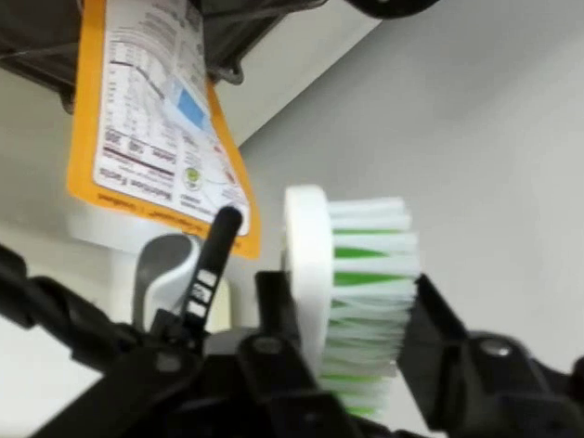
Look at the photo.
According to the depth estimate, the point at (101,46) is 16 in from the camera.
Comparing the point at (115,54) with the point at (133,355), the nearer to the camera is the point at (133,355).
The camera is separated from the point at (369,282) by 6 in.
